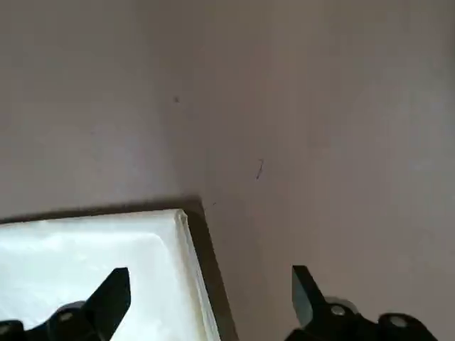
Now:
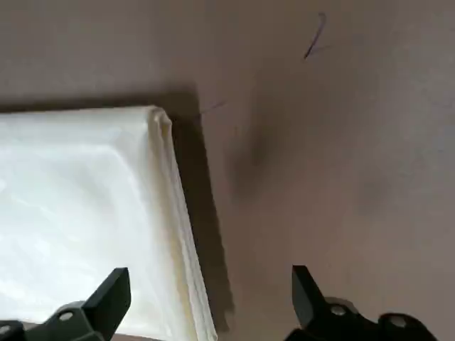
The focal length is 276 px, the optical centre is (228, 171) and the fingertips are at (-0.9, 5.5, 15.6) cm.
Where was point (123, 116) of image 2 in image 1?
[158, 215]
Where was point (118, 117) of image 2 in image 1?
[154, 216]
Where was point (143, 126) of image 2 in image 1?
[172, 220]
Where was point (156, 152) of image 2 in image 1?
[180, 234]
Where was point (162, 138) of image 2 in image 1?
[182, 225]
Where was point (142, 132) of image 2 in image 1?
[172, 223]
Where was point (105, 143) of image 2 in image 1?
[147, 230]
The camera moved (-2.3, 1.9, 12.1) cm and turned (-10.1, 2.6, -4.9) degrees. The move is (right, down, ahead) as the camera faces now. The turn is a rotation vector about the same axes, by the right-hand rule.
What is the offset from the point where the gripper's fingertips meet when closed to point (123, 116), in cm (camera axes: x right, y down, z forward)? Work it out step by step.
In image 1: (158, 215)
Lens distortion: small
Without the rotation = (158, 215) rotated by (10.1, -2.6, 4.9) degrees = (144, 160)
Shift in y = 160 - 116 = 44 px
Pixels from centre = 160 - 171 = -11 px
Depth = (focal length · move down - pixels from centre · move ahead) / shift = (276 · 1.9 - (-11) · 12.1) / 44 = (524.4 - (-133.1)) / 44 = 657.5 / 44 = 14.9 cm
Right of the camera = (x - centre x) · depth / focal length = (123 - 228) · 14.9 / 276 = -5.7 cm
Down from the camera = (y - centre y) · depth / focal length = (116 - 171) · 14.9 / 276 = -3.0 cm
From the fingertips = (right, down, depth) - fingertips = (-5.7, -3.0, 14.9) - (-0.9, 5.5, 15.6) = (-4.8, -8.5, -0.7) cm
Would the fingertips close on that exact spot? no
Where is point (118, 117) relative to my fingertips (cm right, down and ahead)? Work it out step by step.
In image 1: (154, 216)
Lens distortion: small
Without the rotation = (154, 216) rotated by (10.1, -2.6, 4.9) degrees = (140, 160)
Shift in y = 160 - 117 = 43 px
Pixels from centre = 160 - 171 = -11 px
Depth = (focal length · move down - pixels from centre · move ahead) / shift = (276 · 1.9 - (-11) · 12.1) / 43 = (524.4 - (-133.1)) / 43 = 657.5 / 43 = 15.3 cm
Right of the camera = (x - centre x) · depth / focal length = (118 - 228) · 15.3 / 276 = -6.1 cm
Down from the camera = (y - centre y) · depth / focal length = (117 - 171) · 15.3 / 276 = -3.0 cm
From the fingertips = (right, down, depth) - fingertips = (-6.1, -3.0, 15.3) - (-0.9, 5.5, 15.6) = (-5.2, -8.5, -0.3) cm
Would the fingertips close on that exact spot? no
